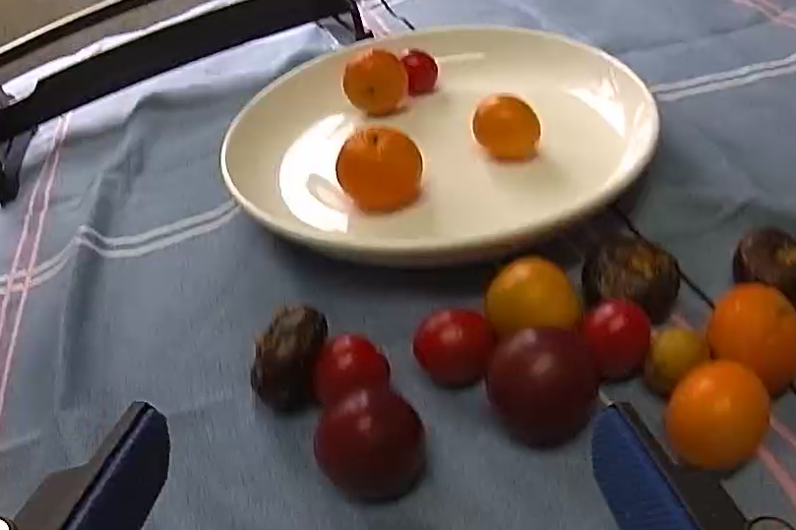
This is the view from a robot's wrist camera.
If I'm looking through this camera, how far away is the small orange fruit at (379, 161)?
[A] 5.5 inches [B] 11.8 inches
B

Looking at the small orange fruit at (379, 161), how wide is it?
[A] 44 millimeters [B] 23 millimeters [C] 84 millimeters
A

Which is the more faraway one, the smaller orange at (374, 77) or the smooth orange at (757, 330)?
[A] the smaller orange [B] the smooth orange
A

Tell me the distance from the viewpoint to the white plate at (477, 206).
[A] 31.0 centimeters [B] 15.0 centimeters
A

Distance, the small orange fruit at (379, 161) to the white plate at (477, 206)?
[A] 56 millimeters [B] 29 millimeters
A

